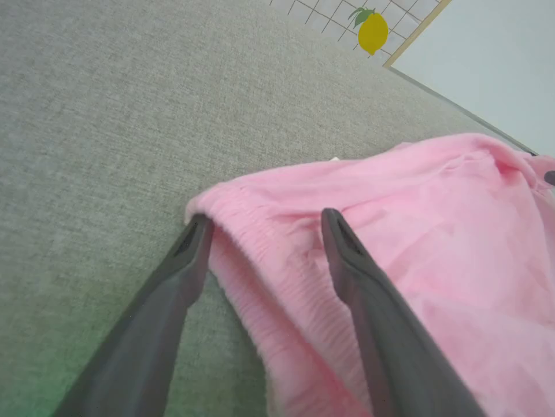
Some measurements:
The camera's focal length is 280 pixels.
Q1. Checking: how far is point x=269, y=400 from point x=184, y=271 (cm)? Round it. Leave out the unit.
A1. 6

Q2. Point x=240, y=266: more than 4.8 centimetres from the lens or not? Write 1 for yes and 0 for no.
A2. 1

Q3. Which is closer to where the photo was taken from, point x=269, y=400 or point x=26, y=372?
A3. point x=26, y=372

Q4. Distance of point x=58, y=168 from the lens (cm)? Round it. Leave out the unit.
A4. 9

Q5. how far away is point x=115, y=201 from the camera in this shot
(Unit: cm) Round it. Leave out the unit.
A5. 10

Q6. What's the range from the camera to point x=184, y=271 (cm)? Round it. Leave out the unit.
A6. 8

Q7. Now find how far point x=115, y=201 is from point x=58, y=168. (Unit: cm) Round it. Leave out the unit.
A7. 2

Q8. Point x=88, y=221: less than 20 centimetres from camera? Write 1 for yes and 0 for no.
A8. 1

